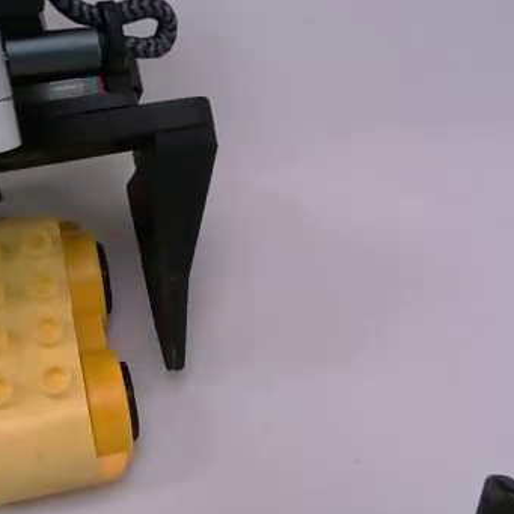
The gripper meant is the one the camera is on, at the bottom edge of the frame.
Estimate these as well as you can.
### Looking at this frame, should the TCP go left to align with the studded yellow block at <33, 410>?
yes

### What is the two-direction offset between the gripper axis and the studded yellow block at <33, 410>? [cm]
In the gripper's own frame, pointing the fingers straight at the studded yellow block at <33, 410> calls for a shift of 4.3 cm to the left and 2.7 cm down.

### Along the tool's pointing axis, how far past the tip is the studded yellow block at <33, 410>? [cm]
Along the gripper's pointing direction, the studded yellow block at <33, 410> lies ahead of the fingertips by 6.3 cm.

